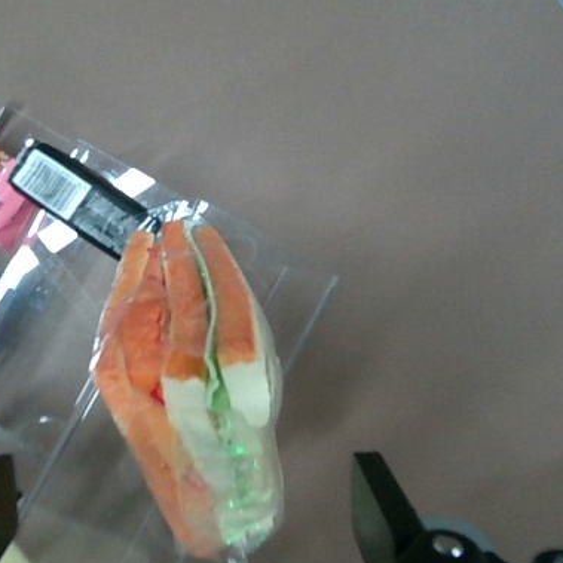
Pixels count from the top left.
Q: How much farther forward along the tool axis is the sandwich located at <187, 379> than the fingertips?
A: 10 mm
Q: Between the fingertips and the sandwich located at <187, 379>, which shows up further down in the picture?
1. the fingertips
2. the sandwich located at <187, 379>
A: 1.
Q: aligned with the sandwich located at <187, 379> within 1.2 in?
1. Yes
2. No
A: 1.
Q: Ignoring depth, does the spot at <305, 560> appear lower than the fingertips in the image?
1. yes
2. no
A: 1.
